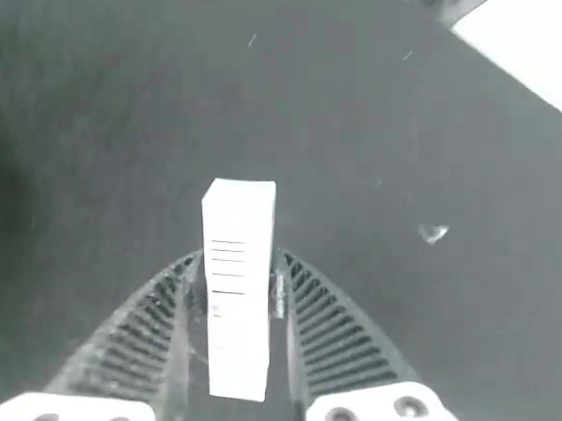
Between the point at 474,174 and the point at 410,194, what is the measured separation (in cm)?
6.3

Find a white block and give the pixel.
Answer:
(239,220)

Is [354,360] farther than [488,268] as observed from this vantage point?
No

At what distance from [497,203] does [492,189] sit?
1.2cm

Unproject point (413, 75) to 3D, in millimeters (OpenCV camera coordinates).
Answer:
(100, -101, 335)

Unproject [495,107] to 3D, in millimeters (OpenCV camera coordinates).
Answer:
(171, -82, 359)

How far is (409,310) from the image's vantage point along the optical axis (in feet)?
0.976

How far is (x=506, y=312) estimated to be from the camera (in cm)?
32.8

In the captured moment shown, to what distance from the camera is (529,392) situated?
1.059ft

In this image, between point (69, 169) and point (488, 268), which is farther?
point (488, 268)

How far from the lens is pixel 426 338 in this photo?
0.298 m

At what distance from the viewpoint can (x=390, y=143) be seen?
316 millimetres

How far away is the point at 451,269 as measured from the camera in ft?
1.036

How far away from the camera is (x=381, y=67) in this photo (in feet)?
1.066

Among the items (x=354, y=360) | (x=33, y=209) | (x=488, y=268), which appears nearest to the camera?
(x=354, y=360)

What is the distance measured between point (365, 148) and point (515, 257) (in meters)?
0.145

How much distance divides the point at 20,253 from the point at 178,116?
11.3 centimetres

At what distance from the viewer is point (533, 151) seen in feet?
1.200
